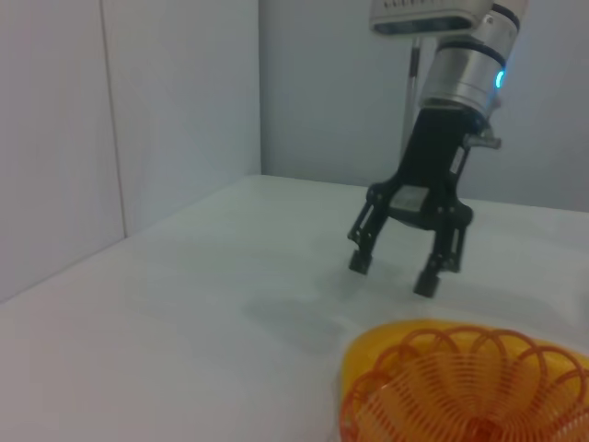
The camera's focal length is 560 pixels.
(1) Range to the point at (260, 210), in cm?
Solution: About 75.4 cm
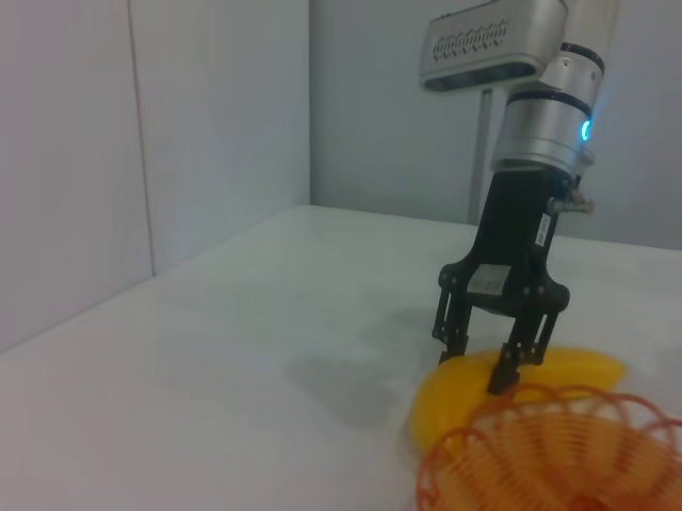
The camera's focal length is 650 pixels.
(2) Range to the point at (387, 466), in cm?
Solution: About 37.4 cm
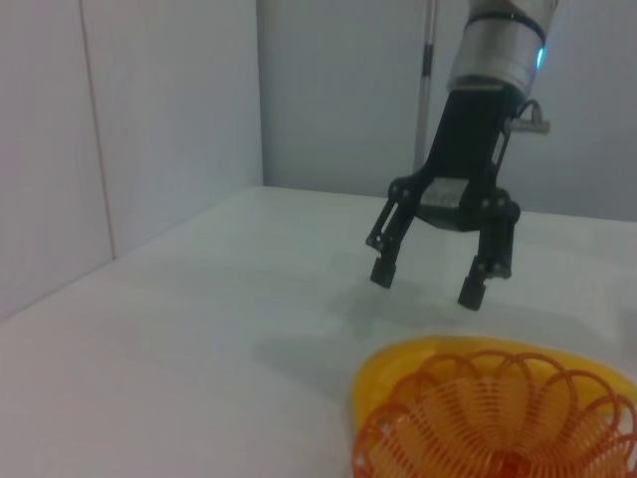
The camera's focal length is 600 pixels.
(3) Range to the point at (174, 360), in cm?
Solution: About 45.4 cm
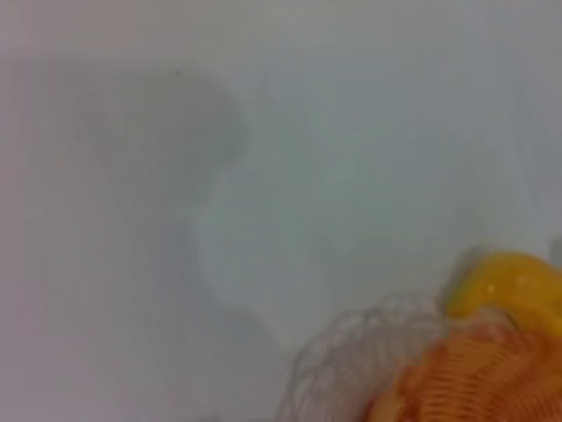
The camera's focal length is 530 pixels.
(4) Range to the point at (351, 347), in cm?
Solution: About 25.1 cm
